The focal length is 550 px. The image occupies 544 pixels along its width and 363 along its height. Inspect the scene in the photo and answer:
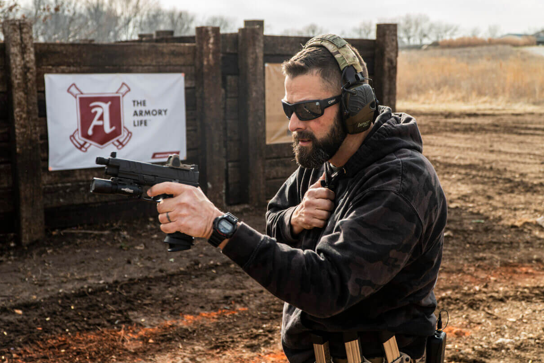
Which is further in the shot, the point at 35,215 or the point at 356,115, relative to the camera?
the point at 35,215

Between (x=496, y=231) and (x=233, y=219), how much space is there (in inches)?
267

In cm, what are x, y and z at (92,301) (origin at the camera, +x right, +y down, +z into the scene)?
(-172, 115, 527)

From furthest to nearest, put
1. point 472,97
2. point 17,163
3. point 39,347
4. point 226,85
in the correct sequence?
point 472,97, point 226,85, point 17,163, point 39,347

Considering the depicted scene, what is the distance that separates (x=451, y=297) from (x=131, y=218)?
4.28 m

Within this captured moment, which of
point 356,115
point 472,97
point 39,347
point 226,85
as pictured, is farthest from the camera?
point 472,97

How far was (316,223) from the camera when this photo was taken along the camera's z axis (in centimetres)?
234

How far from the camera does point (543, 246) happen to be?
7313mm

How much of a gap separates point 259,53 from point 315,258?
6550 millimetres

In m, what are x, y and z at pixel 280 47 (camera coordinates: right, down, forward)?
(0.13, -2.07, 8.54)

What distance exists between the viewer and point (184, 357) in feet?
14.1

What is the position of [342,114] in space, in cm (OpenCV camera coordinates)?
(30, -28, 231)

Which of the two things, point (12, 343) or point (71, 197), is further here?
point (71, 197)

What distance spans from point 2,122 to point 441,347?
5756mm

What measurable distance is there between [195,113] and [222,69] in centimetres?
79

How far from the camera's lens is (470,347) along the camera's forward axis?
4.61 metres

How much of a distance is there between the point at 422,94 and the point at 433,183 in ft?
111

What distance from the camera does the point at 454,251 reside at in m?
7.10

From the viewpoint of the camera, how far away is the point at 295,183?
2879 millimetres

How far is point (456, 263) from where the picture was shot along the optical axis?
6.64m

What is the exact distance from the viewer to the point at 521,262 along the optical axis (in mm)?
6737

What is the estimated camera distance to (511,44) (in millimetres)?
68432

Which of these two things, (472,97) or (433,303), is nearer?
(433,303)
